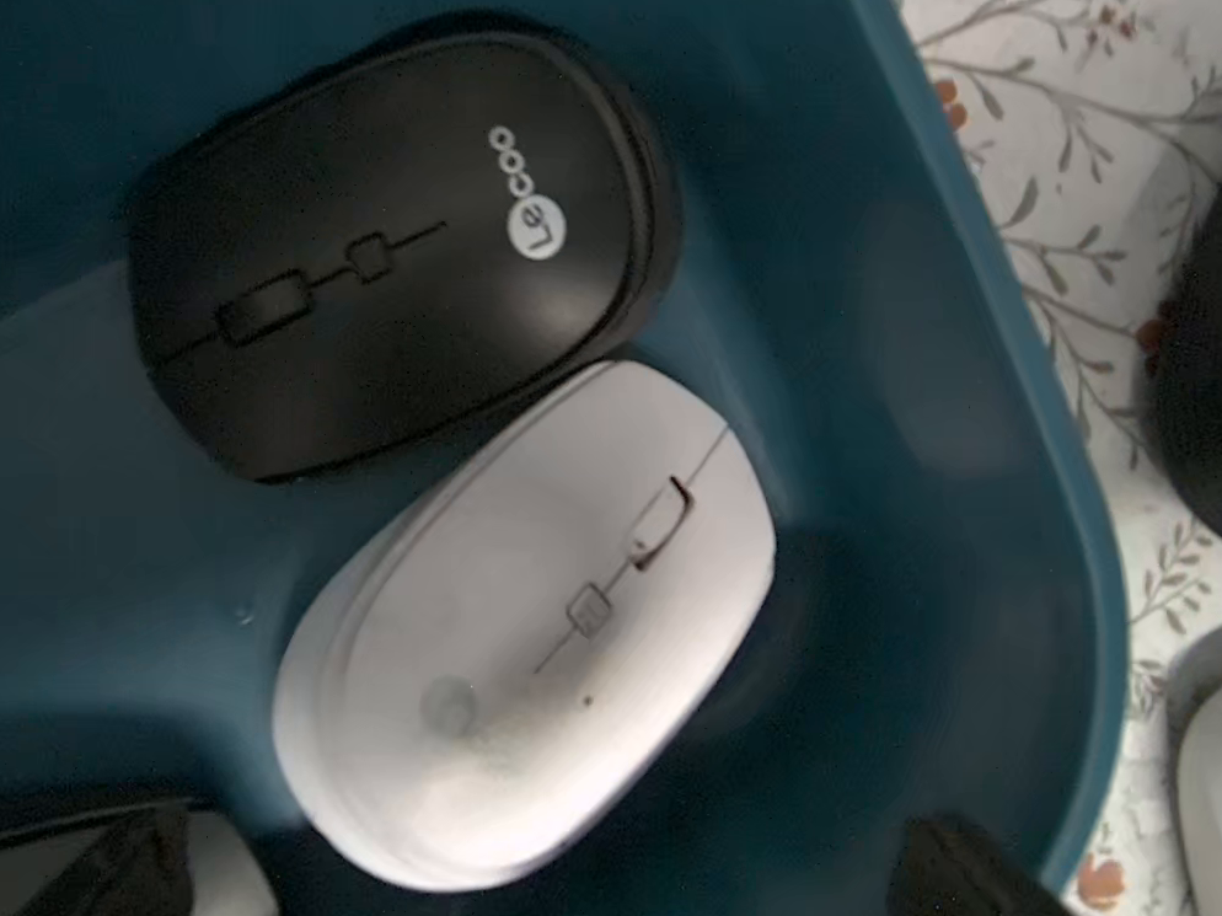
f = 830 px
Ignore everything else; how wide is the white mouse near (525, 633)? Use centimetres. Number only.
5.3
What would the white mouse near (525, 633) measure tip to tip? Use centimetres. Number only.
9.2
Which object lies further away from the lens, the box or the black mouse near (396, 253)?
black mouse
